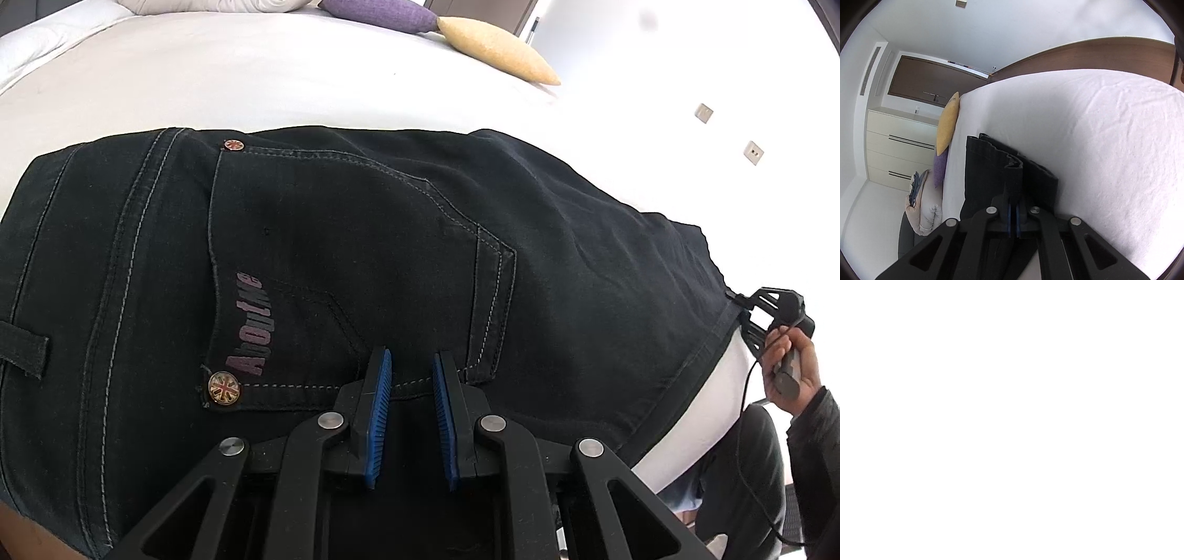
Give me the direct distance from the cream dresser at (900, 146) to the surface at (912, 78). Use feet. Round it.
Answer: 6 feet
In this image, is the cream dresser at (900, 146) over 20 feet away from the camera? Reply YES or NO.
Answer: NO
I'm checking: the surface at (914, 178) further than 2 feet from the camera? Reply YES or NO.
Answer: YES
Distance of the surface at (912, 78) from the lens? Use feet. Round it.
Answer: 8 feet
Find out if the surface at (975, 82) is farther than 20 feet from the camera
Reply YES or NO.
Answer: NO
